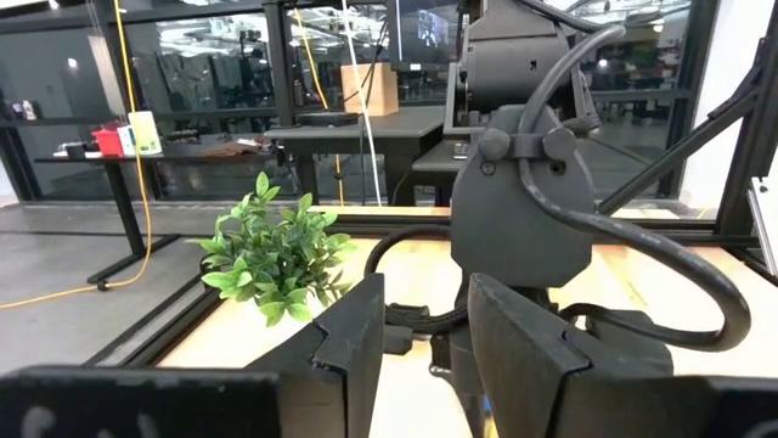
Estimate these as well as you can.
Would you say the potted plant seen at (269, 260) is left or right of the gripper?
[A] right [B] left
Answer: [B]
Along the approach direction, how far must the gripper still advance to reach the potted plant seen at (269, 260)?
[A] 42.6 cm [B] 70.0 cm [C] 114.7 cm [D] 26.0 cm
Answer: [D]
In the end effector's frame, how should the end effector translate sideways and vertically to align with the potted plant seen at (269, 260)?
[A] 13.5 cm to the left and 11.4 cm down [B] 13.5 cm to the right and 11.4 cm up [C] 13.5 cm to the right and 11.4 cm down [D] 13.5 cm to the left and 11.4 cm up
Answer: [A]
